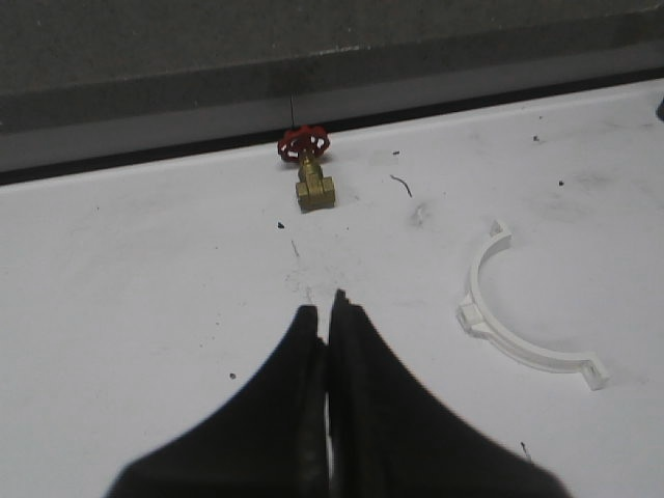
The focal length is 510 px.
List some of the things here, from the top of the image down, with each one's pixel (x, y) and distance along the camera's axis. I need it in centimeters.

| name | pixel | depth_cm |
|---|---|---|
| brass valve with red handwheel | [303, 146] | 48.6 |
| white curved plastic part | [474, 316] | 38.3 |

